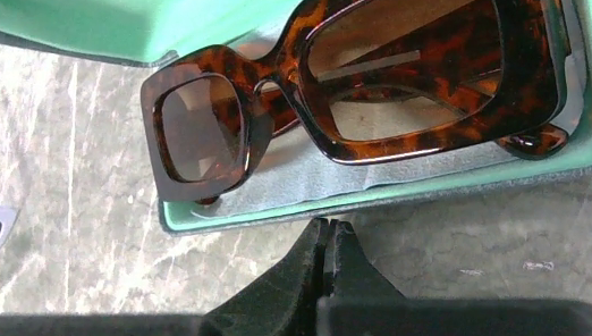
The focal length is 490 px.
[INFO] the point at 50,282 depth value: 317 millimeters
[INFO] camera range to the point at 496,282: 119 millimeters
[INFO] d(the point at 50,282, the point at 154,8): 216 millimeters
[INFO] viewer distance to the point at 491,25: 93 millimeters
